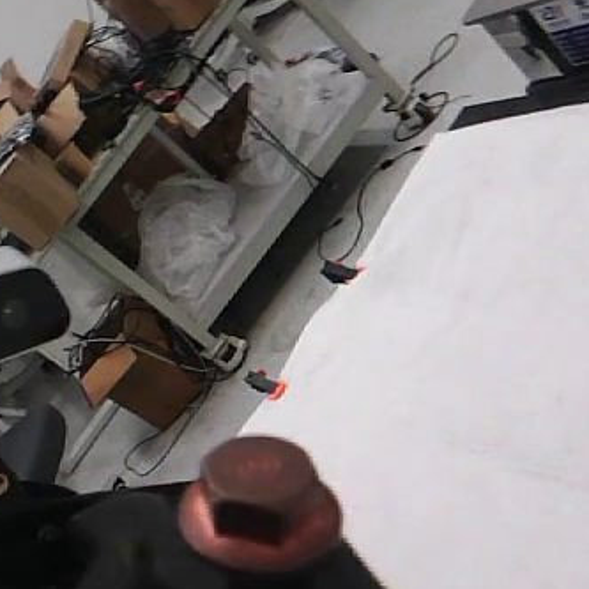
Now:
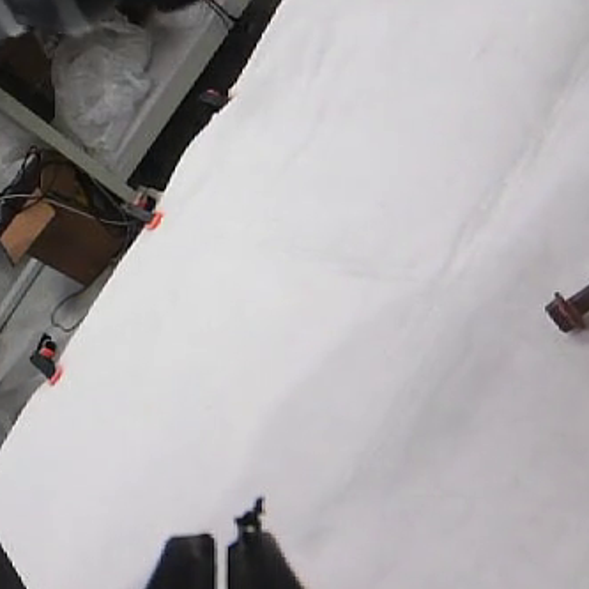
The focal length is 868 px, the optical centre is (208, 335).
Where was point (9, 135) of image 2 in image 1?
[94, 281]
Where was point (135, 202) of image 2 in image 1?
[215, 349]
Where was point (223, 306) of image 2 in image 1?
[366, 495]
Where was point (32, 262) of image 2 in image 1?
[107, 404]
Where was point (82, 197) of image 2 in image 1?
[163, 343]
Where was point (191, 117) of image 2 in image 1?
[273, 270]
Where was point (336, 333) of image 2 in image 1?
[513, 542]
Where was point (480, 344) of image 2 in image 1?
out of view
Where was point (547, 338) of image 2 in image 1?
out of view
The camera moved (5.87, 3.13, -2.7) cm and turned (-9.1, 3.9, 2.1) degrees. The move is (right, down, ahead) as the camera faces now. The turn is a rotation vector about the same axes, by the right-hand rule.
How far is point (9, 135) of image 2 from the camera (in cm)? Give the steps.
In image 1: (94, 281)
Lens distortion: small
With the camera's turn undone = (94, 281) rotated by (9.1, -3.9, -2.1) degrees = (25, 144)
Shift in x = 25 - 9 = 16 px
Pixels from centre = 25 - 208 = -183 px
Depth = (focal length * move right - pixels from centre * move ahead) / shift = (868 * 5.87 - (-183) * (-2.7)) / 16 = (5095.16 - 494.1) / 16 = 4601.06 / 16 = 287.6 cm
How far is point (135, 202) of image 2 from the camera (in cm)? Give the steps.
In image 1: (215, 349)
Lens distortion: small
With the camera's turn undone = (215, 349) rotated by (9.1, -3.9, -2.1) degrees = (153, 211)
Shift in x = 153 - 135 = 18 px
Pixels from centre = 153 - 208 = -55 px
Depth = (focal length * move right - pixels from centre * move ahead) / shift = (868 * 5.87 - (-55) * (-2.7)) / 18 = (5095.16 - 148.5) / 18 = 4946.66 / 18 = 274.8 cm
